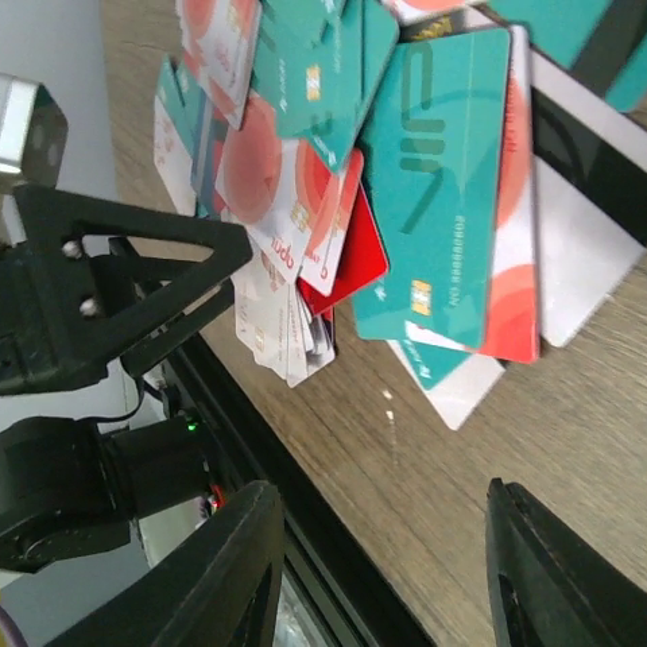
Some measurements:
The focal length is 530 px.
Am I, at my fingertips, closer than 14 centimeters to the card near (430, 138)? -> Yep
